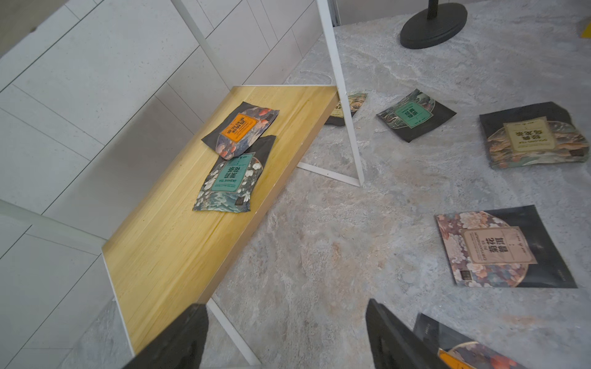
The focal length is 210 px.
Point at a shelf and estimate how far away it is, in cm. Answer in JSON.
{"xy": [166, 249], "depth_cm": 20.6}
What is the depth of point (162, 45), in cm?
41.7
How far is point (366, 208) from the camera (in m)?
0.307
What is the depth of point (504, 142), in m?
0.263
